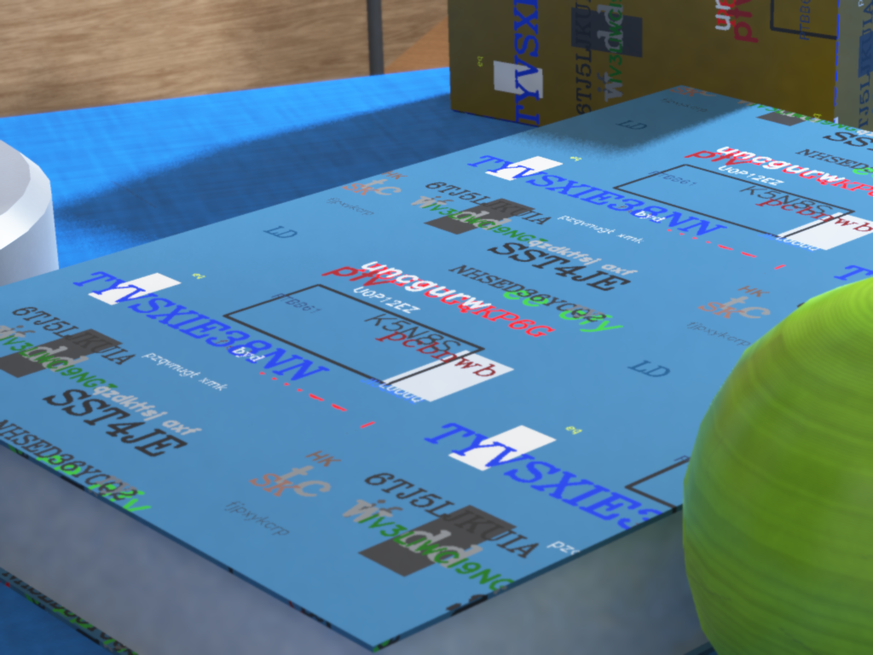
- nearer the camera, the spot at pixel (408, 566) or the spot at pixel (14, 205): The spot at pixel (408, 566)
- nearer the camera, the spot at pixel (541, 199) or the spot at pixel (446, 149): The spot at pixel (541, 199)
- nearer the camera, the spot at pixel (278, 599) or the spot at pixel (623, 410): The spot at pixel (278, 599)
- 3D distance between the spot at pixel (278, 599) and the spot at pixel (14, 205): 6.5 inches
- depth at the spot at pixel (462, 130): 24.4 inches
- Distance (the spot at pixel (462, 130), the spot at pixel (623, 410)): 10.2 inches
